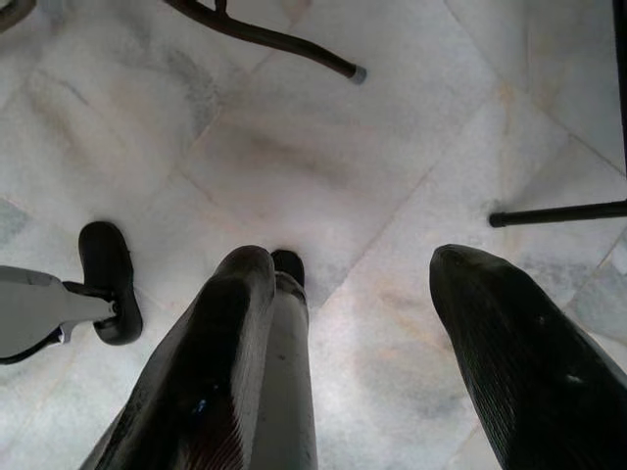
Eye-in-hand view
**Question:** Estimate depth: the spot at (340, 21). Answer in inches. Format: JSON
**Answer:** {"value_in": 25}

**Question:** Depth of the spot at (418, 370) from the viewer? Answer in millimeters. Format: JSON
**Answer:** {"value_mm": 636}

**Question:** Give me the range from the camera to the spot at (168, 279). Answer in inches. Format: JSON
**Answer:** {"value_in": 25}

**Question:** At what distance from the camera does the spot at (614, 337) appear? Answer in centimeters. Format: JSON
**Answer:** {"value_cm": 65}

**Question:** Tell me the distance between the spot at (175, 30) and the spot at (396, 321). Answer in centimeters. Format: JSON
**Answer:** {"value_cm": 58}

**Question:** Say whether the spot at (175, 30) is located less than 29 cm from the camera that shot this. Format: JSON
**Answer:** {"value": false}

